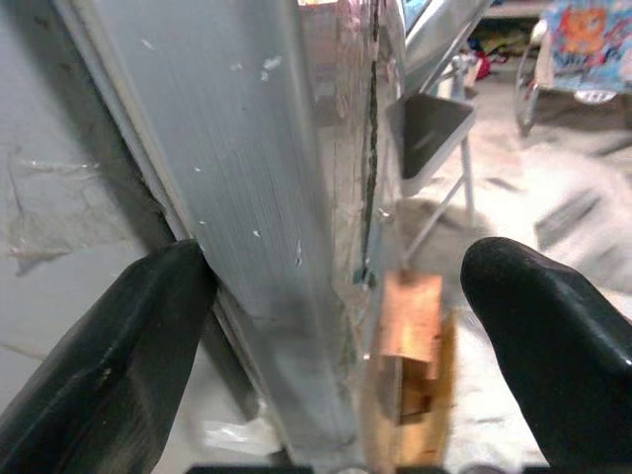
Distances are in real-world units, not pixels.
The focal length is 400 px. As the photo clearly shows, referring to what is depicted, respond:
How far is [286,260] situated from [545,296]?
0.056m

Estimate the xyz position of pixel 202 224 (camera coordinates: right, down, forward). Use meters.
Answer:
(-0.027, -0.003, 0.094)

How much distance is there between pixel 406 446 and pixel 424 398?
0.097 m

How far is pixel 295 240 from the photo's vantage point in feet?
0.312

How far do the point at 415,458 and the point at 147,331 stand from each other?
2.697 feet

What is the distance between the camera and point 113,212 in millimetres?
95

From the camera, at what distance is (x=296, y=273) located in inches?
4.03

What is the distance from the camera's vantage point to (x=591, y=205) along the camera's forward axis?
105.9 cm

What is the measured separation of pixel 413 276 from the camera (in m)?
0.858

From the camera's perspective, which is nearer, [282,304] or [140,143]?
[140,143]

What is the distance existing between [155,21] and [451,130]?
933 mm

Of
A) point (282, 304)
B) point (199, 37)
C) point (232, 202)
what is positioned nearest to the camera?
point (199, 37)

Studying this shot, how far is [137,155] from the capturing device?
0.088 meters

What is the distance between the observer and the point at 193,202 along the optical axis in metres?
0.091

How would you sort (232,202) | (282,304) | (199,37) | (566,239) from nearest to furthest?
(199,37)
(232,202)
(282,304)
(566,239)

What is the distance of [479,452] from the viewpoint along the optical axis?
774mm

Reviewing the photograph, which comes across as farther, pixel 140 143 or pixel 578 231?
pixel 578 231

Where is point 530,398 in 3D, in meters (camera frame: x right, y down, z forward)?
(0.041, 0.031, 0.079)

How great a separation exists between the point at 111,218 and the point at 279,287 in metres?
0.044

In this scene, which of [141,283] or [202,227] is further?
[202,227]

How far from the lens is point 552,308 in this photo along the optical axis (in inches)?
2.80

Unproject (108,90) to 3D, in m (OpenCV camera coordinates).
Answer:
(-0.042, -0.029, 0.080)

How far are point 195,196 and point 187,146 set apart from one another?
12mm
